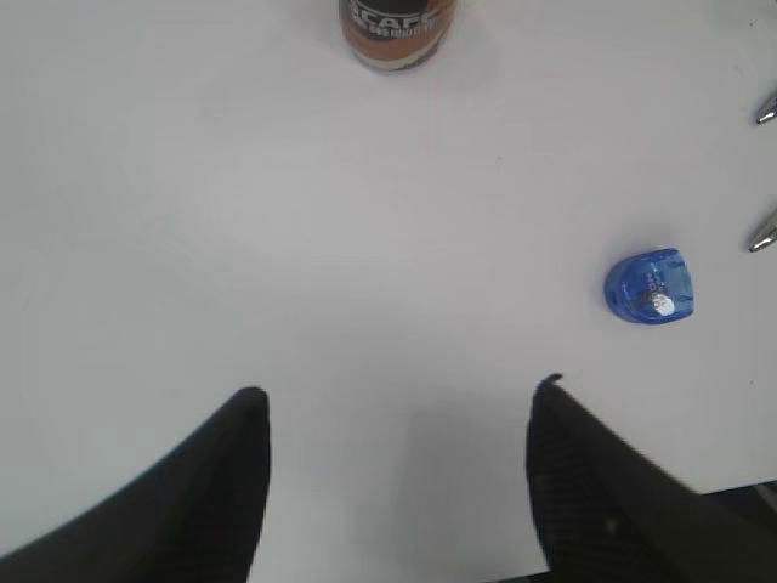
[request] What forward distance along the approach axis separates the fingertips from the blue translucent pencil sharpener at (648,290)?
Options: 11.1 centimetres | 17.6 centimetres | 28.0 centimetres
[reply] 17.6 centimetres
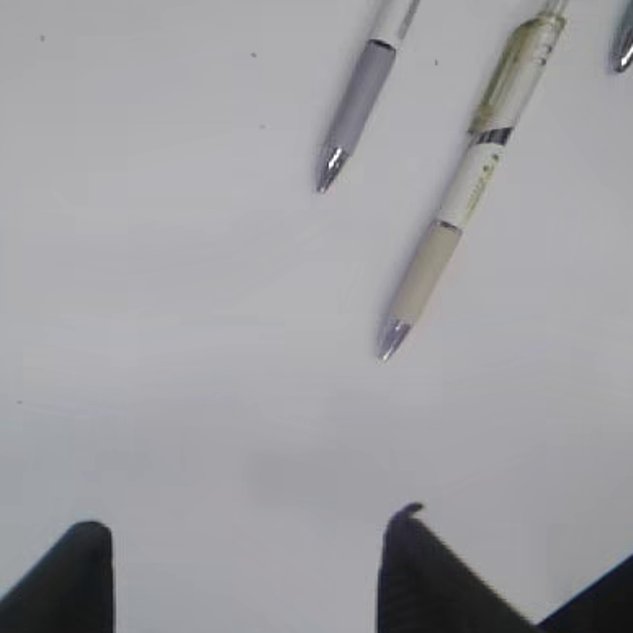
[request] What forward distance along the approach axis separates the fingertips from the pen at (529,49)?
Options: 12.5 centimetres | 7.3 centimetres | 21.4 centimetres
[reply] 21.4 centimetres
